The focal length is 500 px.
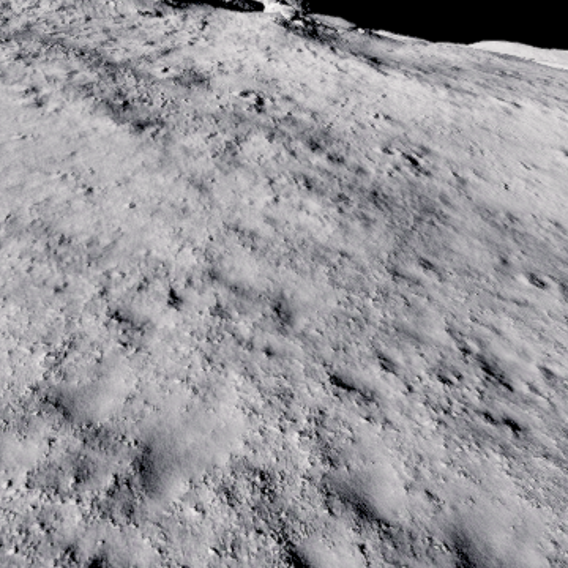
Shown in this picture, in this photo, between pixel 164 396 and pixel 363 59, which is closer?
pixel 164 396

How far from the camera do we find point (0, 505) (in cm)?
590

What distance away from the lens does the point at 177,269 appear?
1088 centimetres

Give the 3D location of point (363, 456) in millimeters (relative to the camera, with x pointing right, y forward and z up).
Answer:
(1103, 6654, -2373)

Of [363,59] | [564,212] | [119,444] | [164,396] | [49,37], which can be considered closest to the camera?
[119,444]

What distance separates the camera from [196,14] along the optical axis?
4080cm

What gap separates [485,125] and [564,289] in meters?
14.6

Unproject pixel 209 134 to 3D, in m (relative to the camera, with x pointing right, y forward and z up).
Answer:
(-2.38, 18.17, 4.97)

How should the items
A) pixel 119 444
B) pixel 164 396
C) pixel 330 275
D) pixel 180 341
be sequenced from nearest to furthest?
pixel 119 444 → pixel 164 396 → pixel 180 341 → pixel 330 275

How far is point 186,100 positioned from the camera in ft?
70.1

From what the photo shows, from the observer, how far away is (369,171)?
16.8 meters

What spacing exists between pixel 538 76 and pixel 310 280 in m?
34.5

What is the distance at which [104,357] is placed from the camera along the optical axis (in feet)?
27.2

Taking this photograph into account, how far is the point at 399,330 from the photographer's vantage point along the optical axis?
31.1 feet

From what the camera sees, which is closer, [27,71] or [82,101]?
[82,101]

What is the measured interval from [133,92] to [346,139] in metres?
8.59

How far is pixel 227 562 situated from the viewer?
5.29 m

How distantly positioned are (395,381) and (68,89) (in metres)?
18.2

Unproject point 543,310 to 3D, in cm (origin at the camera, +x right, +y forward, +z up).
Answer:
(575, 1043, -57)

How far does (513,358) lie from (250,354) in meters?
4.87

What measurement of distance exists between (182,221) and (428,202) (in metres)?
7.25

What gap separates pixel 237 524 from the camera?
18.7 feet

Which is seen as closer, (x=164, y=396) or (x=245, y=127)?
(x=164, y=396)
